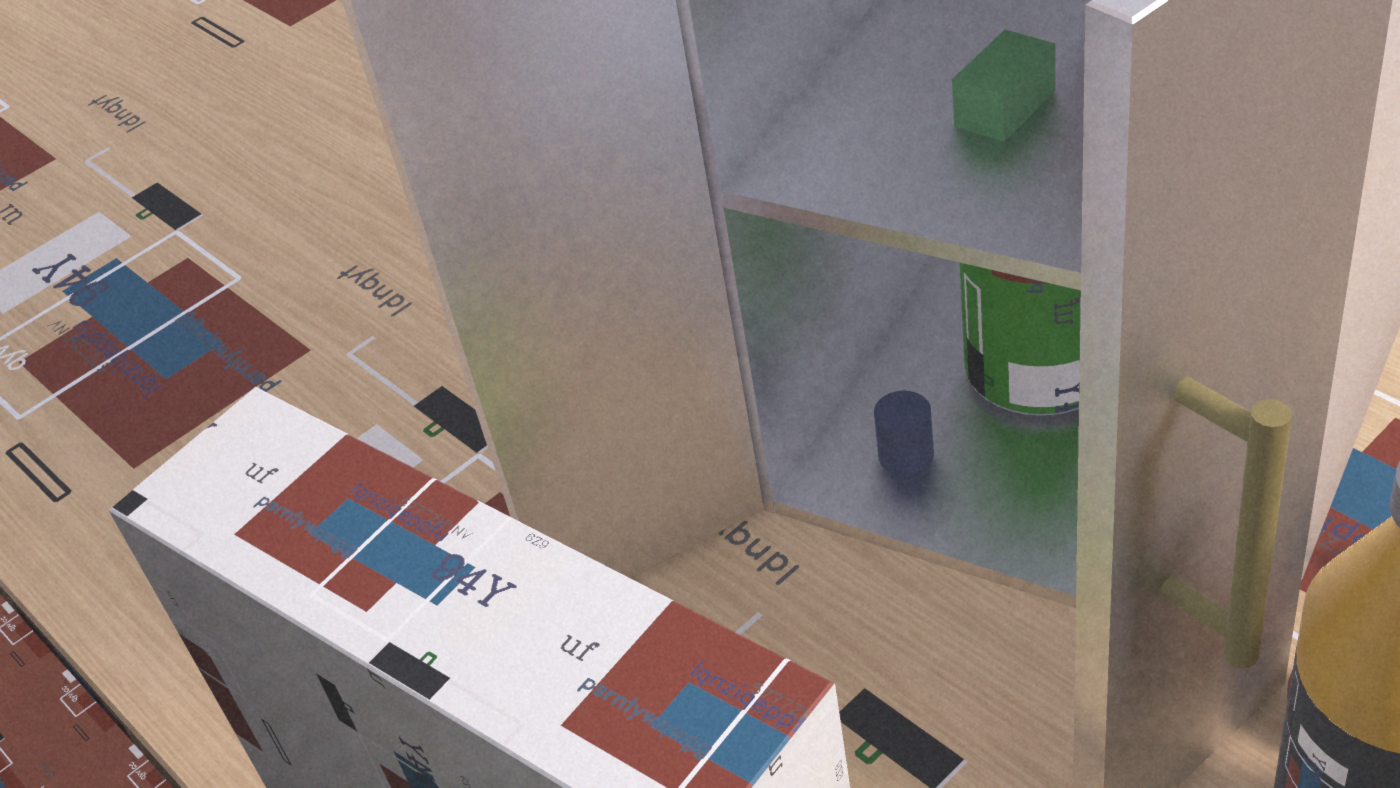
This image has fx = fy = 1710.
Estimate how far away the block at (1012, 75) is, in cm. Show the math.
Physical span ≈ 4.7 cm
Endpoints: (961, 127), (1047, 41)
Apparent span = √((1047 − 961)² + (127 − 41)²) = 122 px
Distance = focal length × physical span / apparent span = 1710 × 4.7 / 122 = 65.9 cm
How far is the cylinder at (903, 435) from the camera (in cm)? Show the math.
Physical span ≈ 3.9 cm
Endpoints: (901, 391), (906, 474)
Apparent span = √((906 − 901)² + (474 − 391)²) = 83 px
Distance = focal length × physical span / apparent span = 1710 × 3.9 / 83 = 80.3 cm
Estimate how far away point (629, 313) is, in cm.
68.7
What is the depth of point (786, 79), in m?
0.69
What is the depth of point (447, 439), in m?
0.87
